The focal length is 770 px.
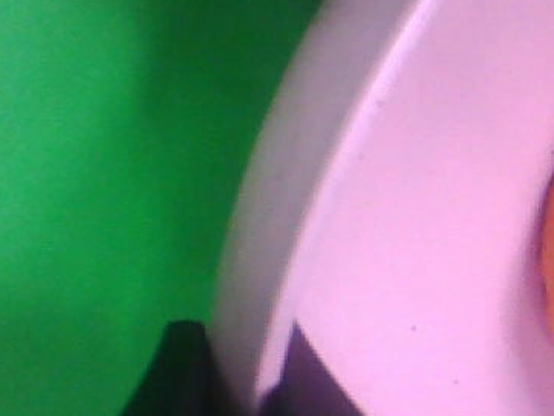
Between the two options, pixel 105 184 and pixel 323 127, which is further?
pixel 105 184

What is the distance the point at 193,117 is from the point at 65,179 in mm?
40

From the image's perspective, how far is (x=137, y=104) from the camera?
19.7cm

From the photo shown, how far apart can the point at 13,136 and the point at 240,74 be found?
6.7 centimetres

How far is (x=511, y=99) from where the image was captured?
0.456ft

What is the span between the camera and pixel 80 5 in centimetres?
17.9

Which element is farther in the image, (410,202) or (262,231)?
(410,202)

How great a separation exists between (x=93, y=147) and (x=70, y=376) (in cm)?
6.6

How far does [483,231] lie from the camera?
149 mm

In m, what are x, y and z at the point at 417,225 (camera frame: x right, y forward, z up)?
(0.024, 0.136, -0.003)

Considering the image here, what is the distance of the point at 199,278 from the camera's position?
22.8cm

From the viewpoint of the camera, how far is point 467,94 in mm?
131

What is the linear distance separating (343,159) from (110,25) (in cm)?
11.9

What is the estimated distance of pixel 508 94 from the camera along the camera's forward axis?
0.138 meters

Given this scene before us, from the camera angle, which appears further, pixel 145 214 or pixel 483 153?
pixel 145 214

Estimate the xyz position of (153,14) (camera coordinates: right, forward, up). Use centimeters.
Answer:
(-3.1, 19.1, 4.9)

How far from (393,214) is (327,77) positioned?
46mm

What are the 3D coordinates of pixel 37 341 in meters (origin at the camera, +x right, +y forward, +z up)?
(-0.063, 0.202, -0.035)

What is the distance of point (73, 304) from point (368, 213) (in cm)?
10.8

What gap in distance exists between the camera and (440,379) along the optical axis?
149 mm

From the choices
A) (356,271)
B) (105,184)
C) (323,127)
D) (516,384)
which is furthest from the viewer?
(105,184)

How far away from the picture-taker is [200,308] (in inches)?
9.09

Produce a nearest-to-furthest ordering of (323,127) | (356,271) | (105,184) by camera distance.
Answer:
(323,127), (356,271), (105,184)
